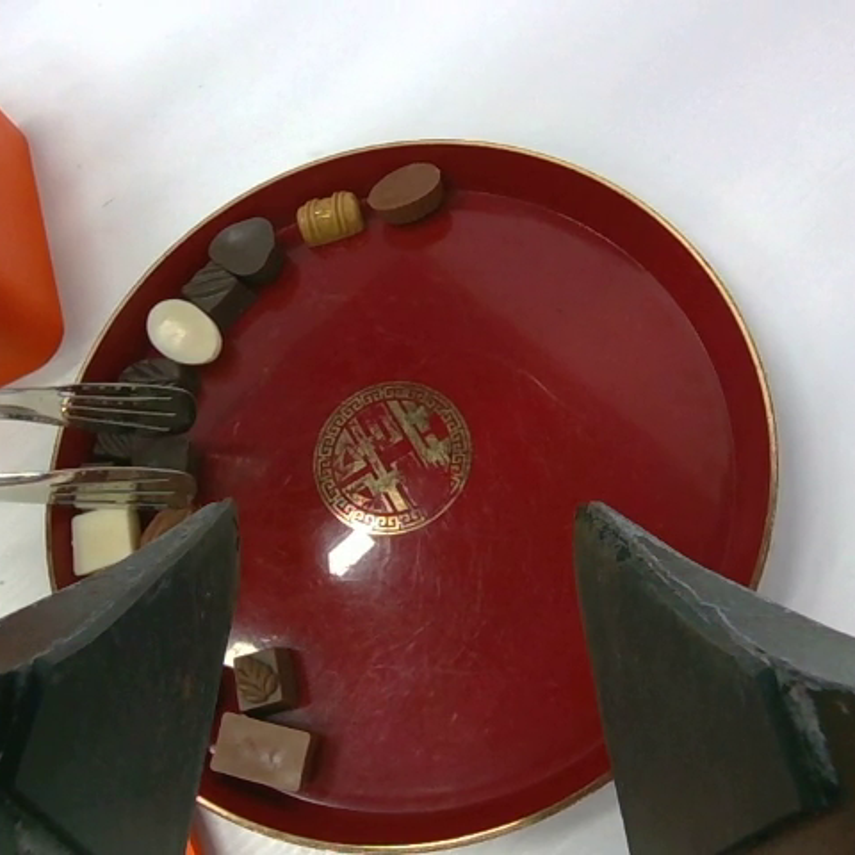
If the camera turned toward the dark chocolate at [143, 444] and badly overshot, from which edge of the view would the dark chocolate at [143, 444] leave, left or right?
right
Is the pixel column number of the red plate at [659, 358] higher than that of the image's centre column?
yes
